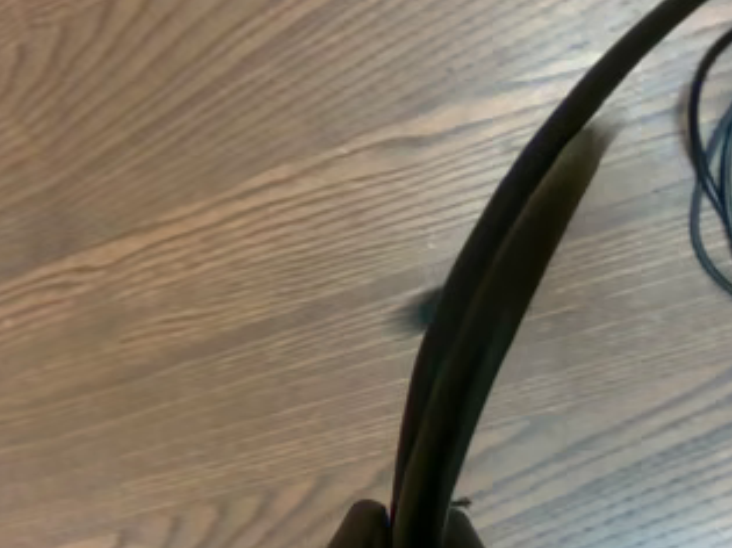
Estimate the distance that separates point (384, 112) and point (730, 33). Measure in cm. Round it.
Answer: 17 centimeters
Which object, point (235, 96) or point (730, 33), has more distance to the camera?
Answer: Point (235, 96)
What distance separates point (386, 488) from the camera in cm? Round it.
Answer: 41 centimeters
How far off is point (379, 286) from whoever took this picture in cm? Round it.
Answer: 39 centimeters
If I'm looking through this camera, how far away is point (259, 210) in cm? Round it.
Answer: 41 centimeters
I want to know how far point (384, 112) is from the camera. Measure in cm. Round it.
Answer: 38 centimeters
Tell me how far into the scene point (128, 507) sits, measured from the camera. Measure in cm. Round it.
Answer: 45 centimeters
